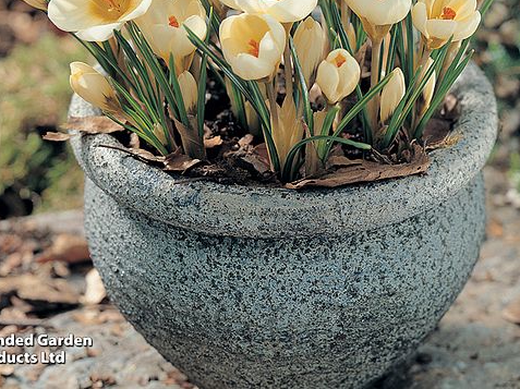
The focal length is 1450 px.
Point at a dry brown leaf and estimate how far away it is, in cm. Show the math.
Pixel: (364, 171)
Opposite edges: (286, 185), (430, 160)
Apparent span = √((430 - 286)² + (185 - 160)²) = 146 px
True span ≈ 6.2 cm
Distance from the camera = focal length × true span / apparent span = 1450 × 6.2 / 146 = 61.6 cm
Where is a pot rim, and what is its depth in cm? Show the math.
Pixel: (282, 201)
Opposite edges: (89, 217), (482, 165)
Apparent span = √((482 - 89)² + (217 - 165)²) = 396 px
True span ≈ 16.8 cm
Distance from the camera = focal length × true span / apparent span = 1450 × 16.8 / 396 = 61.5 cm
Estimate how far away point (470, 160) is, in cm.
64.0
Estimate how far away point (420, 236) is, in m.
0.640
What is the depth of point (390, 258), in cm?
63.2
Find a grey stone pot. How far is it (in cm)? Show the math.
Pixel: (287, 259)
Opposite edges: (104, 276), (480, 243)
Apparent span = √((480 - 104)² + (276 - 243)²) = 377 px
True span ≈ 16.5 cm
Distance from the camera = focal length × true span / apparent span = 1450 × 16.5 / 377 = 63.5 cm
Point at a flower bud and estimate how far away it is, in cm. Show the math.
Pixel: (310, 47)
Opposite edges: (309, 87), (310, 16)
Apparent span = √((310 - 309)² + (87 - 16)²) = 71 px
True span ≈ 3.0 cm
Distance from the camera = focal length × true span / apparent span = 1450 × 3.0 / 71 = 61.3 cm
